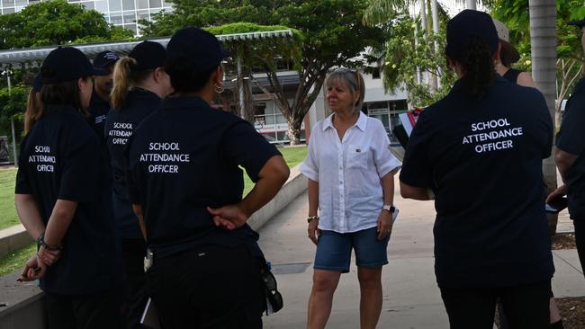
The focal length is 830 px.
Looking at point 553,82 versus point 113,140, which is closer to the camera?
point 113,140

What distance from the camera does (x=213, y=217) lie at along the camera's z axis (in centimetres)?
304

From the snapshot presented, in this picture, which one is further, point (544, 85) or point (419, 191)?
point (544, 85)

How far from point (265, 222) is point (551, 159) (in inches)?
194

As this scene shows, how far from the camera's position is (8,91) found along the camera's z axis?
2025 inches

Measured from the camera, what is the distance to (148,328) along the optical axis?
324cm

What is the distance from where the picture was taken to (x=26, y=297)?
4820 mm

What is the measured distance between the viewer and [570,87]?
5816cm

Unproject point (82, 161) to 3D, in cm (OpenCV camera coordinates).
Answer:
(-96, -1, 379)

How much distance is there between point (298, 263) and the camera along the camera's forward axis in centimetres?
912

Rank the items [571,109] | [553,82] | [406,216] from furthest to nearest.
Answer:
[406,216]
[553,82]
[571,109]

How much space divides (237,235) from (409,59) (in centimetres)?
2189

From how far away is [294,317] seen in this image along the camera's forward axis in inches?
263

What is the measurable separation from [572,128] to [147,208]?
6.78ft

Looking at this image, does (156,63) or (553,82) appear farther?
(553,82)

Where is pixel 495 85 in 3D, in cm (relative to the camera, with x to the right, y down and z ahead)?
(80, -31, 329)

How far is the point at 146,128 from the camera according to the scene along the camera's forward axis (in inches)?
126

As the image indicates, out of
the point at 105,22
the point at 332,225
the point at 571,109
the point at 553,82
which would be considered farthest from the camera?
the point at 105,22

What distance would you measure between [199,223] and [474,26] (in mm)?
1326

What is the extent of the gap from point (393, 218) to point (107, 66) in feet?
6.66

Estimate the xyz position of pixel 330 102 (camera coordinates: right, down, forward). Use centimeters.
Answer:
(24, -40, 530)

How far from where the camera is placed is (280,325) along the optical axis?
21.1ft

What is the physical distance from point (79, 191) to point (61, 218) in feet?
0.49
